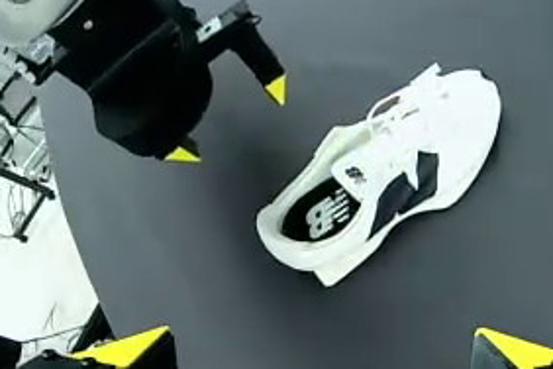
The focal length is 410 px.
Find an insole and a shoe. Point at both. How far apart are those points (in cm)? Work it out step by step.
Insole: pixel (324, 212), depth: about 42.3 cm
Shoe: pixel (402, 163), depth: about 39.1 cm
Offset across the image: about 9.0 cm
Depth offset = 42.3 - 39.1 = 3.2 cm
Straight-line distance = sqrt(offset across the image^2 + depth offset^2) = sqrt(9.0^2 + 3.2^2) = 9.6 cm
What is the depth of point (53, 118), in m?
0.738
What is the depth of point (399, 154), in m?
0.391
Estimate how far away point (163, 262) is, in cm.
52.1
